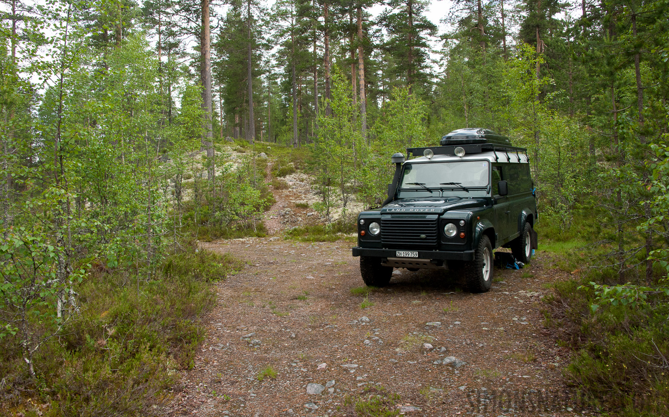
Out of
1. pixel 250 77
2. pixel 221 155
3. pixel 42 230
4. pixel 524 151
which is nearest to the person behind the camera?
pixel 42 230

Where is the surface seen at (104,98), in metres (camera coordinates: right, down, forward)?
(-3.09, -1.48, 5.26)

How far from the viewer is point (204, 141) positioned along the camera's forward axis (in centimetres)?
1584

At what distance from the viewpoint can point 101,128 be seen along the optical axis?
20.2 ft

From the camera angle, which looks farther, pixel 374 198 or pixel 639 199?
pixel 374 198

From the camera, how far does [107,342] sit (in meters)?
4.19

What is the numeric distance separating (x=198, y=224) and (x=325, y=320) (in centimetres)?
1203

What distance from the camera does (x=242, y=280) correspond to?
8.74 metres

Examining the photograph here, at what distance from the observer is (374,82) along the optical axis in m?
33.7

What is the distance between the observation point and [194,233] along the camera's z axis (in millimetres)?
15172

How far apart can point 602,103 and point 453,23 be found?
2089 cm

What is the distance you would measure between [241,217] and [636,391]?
15189 mm

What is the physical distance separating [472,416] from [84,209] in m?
6.03

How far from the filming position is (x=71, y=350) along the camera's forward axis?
4.07 meters

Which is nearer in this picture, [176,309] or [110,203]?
[176,309]

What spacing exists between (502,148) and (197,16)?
52.6 feet

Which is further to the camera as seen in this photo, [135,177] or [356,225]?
[356,225]

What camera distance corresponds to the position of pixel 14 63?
14.1 feet

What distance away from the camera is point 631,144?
5027 mm

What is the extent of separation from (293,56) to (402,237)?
25721 millimetres

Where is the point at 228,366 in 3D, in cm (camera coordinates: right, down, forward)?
(-124, 184, 454)

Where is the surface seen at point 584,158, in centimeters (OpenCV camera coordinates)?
(823, -165, 1283)

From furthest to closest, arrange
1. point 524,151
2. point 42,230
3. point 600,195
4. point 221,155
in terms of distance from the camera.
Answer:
point 221,155, point 524,151, point 600,195, point 42,230
